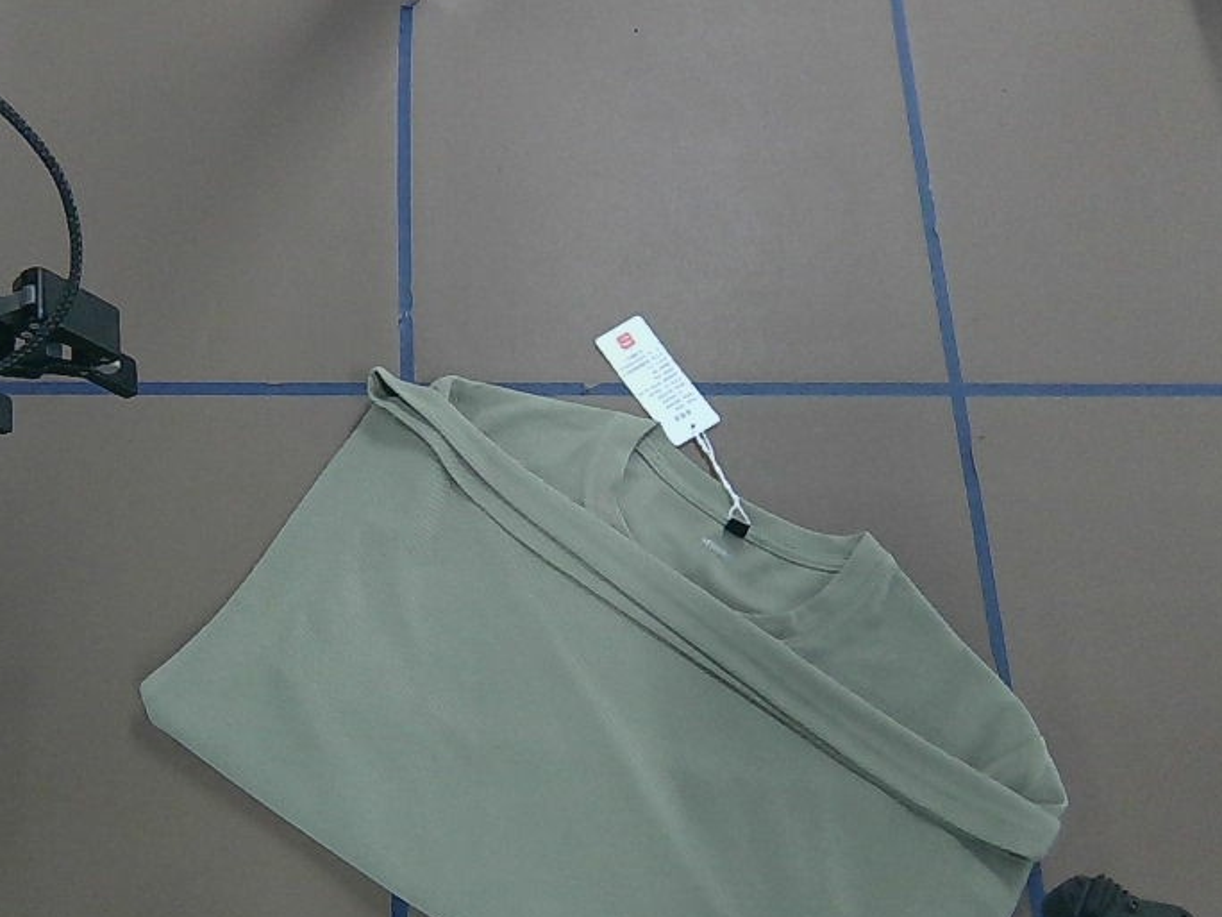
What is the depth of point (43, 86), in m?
0.989
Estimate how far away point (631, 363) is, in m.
0.903
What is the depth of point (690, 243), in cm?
94.3
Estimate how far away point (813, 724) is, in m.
0.805
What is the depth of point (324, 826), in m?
0.769
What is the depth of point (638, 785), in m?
0.789
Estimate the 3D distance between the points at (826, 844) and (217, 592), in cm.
42.6
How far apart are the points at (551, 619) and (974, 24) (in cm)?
62.9
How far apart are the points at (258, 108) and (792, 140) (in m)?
0.420
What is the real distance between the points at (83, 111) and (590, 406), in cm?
46.5
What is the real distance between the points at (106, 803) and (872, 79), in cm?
80.0
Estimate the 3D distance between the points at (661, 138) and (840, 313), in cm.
19.8
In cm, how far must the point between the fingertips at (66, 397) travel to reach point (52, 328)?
11.5
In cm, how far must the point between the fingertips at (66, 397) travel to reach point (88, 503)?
18.8
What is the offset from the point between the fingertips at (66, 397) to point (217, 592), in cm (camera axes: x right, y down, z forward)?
5.5, 11.4, 16.0
